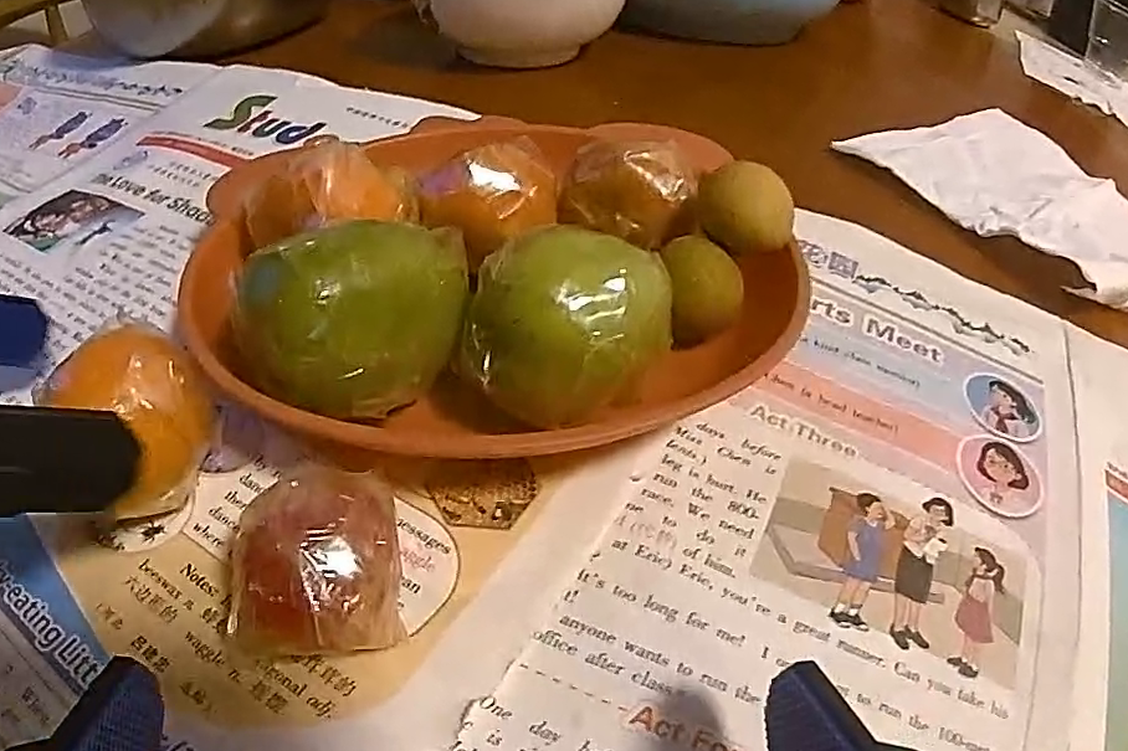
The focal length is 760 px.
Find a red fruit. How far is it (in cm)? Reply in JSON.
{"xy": [316, 567], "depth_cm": 12.8}
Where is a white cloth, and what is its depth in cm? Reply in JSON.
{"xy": [1034, 214], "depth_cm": 24.4}
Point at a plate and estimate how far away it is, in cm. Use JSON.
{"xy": [760, 338], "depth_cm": 17.0}
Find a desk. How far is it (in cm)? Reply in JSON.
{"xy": [785, 89], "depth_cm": 32.3}
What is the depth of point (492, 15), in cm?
29.4
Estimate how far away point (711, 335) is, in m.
0.18
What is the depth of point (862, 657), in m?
0.14
